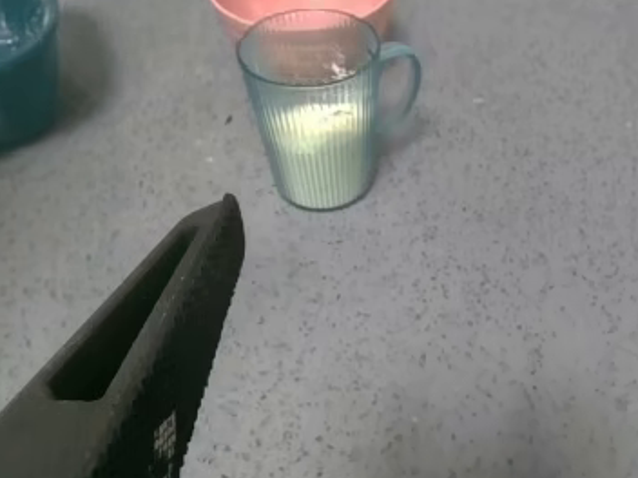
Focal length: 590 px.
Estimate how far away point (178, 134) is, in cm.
46.1
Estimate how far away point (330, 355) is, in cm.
34.1
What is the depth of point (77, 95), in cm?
49.0
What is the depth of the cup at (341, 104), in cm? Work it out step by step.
Actual size ≈ 12.3 cm
Edges: (313, 9), (367, 191)
Apparent size = √((367 − 313)² + (191 − 9)²) = 190 px
Depth = focal length × actual size / apparent size = 590 × 12.3 / 190 = 38.2 cm
